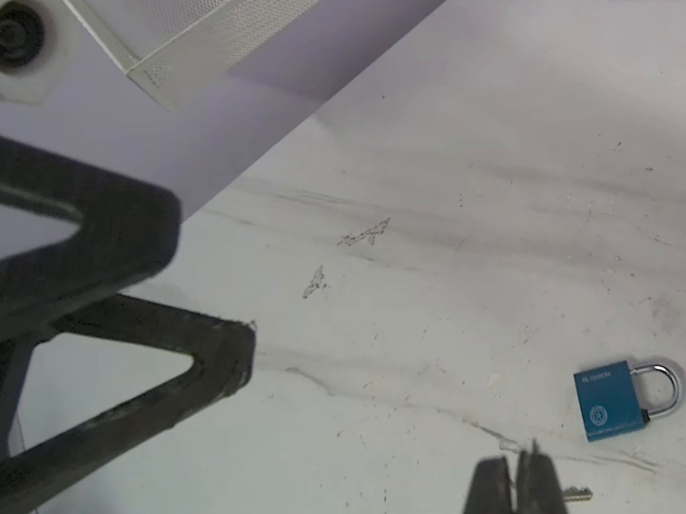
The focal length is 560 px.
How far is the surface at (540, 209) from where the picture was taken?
41.5 cm, roughly.
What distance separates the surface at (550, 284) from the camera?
The surface at (550, 284) sits about 38.3 cm away.
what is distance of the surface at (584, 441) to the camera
It's 32.5 cm away.
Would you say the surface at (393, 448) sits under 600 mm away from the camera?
yes
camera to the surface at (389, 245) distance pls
Somewhere near 47.3 cm.
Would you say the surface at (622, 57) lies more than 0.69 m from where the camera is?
no
